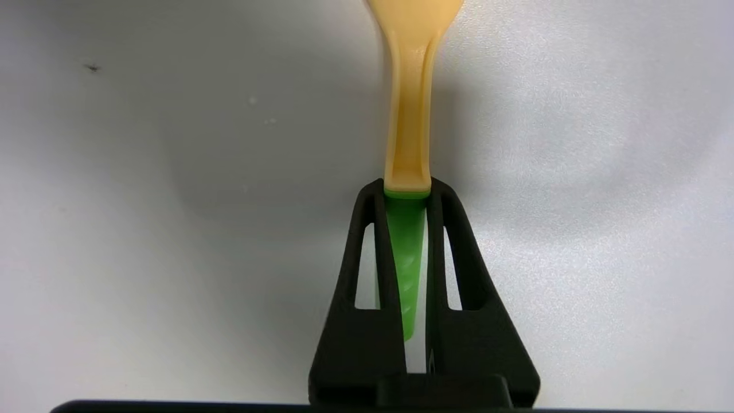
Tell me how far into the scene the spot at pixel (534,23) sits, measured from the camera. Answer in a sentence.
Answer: That's 11.2 centimetres.
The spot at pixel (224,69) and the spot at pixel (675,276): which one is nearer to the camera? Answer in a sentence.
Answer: The spot at pixel (224,69) is closer.
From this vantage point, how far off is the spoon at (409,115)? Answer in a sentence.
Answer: It's 11.7 centimetres away.
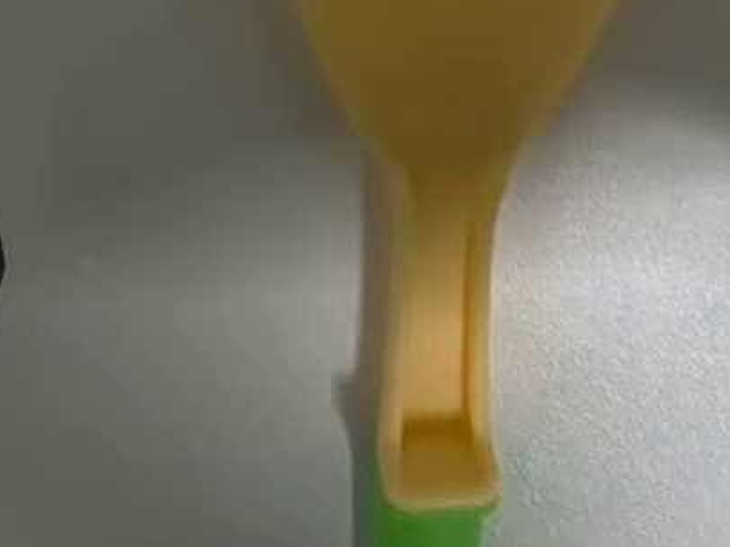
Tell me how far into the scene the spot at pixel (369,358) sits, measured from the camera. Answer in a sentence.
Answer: That's 15.2 centimetres.
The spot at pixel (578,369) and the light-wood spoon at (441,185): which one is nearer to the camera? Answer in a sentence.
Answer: The light-wood spoon at (441,185) is closer.
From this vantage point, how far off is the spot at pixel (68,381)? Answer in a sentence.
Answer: It's 14.9 centimetres away.
